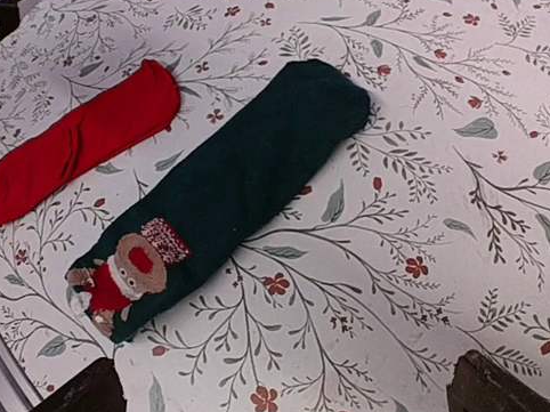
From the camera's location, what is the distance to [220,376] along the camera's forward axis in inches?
8.89

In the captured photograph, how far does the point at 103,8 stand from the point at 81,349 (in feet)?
1.350

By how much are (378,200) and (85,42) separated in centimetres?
38.6

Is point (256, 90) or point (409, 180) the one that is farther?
point (256, 90)

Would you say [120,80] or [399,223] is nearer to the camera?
[399,223]

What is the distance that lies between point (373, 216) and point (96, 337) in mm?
213

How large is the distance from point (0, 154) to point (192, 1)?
0.908 feet

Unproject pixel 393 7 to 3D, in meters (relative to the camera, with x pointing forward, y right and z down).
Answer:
(0.318, 0.110, -0.184)

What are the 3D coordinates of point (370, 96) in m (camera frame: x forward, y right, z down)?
(0.283, 0.073, -0.083)

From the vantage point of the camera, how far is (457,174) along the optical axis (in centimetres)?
24.4

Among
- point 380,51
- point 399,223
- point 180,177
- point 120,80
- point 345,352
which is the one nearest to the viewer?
point 345,352

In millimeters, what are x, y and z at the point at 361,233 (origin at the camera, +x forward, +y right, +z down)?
(243, 55, 18)

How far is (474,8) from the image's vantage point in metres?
0.300

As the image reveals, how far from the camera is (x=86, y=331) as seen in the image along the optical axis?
0.256 metres

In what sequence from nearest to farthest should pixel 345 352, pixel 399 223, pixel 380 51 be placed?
1. pixel 345 352
2. pixel 399 223
3. pixel 380 51

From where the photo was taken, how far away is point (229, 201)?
258 mm

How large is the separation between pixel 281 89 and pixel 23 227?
0.263m

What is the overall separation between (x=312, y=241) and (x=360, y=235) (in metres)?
0.031

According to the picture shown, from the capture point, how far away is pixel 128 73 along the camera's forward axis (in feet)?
1.168

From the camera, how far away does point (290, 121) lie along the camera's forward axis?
10.85 inches

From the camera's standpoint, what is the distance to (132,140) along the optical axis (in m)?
0.310

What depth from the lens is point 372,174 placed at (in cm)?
25.8
